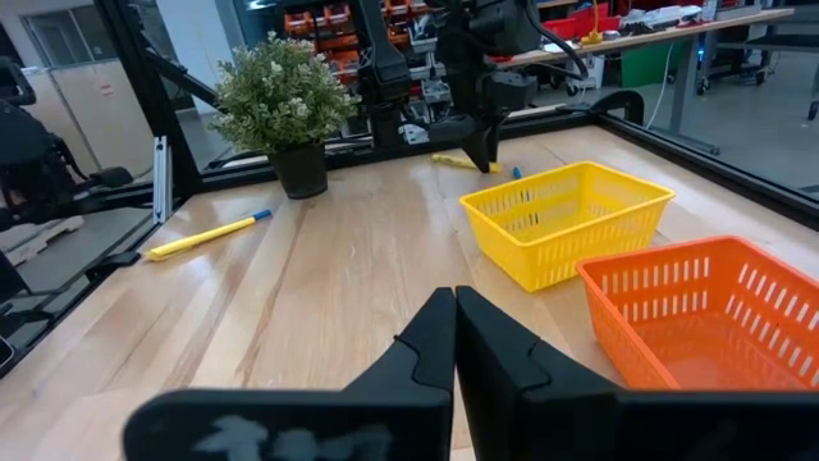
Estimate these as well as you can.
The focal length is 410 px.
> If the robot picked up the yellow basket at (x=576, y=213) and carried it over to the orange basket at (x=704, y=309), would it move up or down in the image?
down
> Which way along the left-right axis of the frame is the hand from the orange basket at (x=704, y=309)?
left
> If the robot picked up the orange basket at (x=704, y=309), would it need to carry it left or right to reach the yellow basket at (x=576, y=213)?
left
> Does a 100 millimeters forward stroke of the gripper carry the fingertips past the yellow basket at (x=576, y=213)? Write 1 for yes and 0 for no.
0
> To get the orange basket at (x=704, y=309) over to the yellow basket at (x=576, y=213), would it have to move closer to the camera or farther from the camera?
farther
